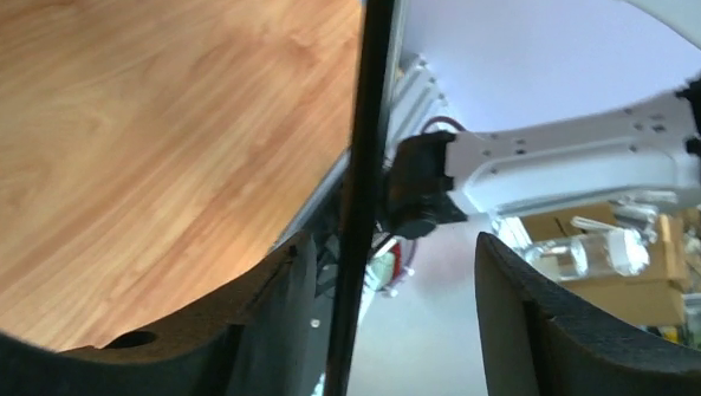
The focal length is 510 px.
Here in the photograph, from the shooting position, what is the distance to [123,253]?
38.0cm

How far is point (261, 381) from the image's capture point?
9.0 cm

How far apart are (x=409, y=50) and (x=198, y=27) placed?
1.237ft

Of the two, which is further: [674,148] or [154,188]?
[154,188]

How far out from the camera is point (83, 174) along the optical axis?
1.210 ft

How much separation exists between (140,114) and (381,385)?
0.36 meters

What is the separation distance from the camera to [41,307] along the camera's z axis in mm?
336

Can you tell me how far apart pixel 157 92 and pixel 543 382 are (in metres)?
0.41

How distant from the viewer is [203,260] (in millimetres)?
425

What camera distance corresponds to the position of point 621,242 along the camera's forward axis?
72.7cm

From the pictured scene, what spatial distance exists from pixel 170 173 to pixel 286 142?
132mm

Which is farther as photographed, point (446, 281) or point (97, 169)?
point (446, 281)

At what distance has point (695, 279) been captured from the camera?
3547 mm

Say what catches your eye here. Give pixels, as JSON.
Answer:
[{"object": "shaft", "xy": [363, 188]}]

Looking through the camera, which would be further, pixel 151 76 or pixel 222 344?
pixel 151 76

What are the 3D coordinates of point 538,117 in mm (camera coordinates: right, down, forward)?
(284, -121, 744)

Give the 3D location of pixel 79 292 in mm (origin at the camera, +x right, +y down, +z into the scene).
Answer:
(-176, 62, 353)

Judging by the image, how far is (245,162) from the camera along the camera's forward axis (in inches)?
18.77
